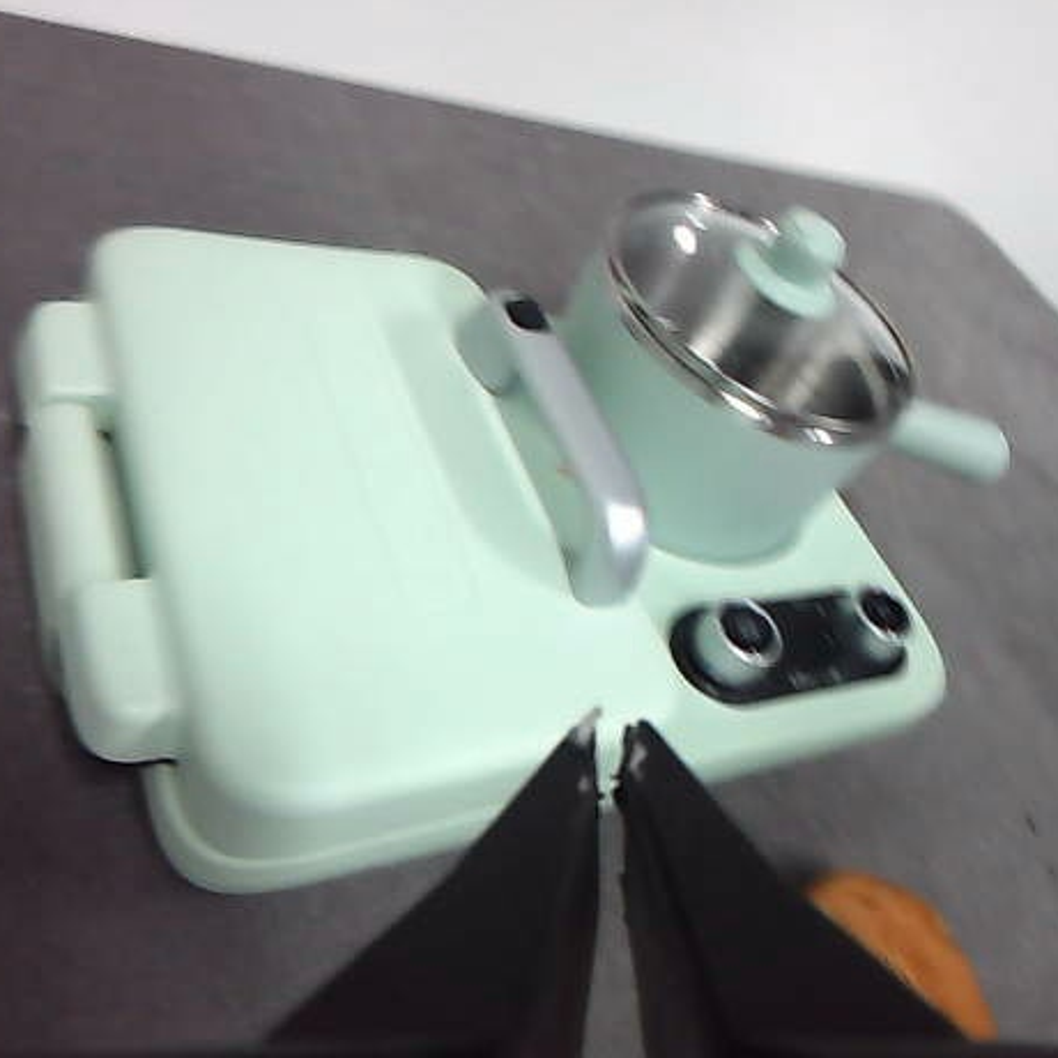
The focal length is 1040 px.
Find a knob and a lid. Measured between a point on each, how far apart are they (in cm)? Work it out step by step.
Knob: pixel (739, 642), depth: about 41.6 cm
Lid: pixel (744, 304), depth: about 44.8 cm
Offset in the image plane: about 14.1 cm
Depth offset = 44.8 - 41.6 = 3.2 cm
Straight-line distance = sqrt(offset in the image plane^2 + depth offset^2) = sqrt(14.1^2 + 3.2^2) = 14.5 cm
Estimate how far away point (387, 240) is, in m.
0.628
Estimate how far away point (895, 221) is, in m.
1.027
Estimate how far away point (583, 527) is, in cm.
37.0
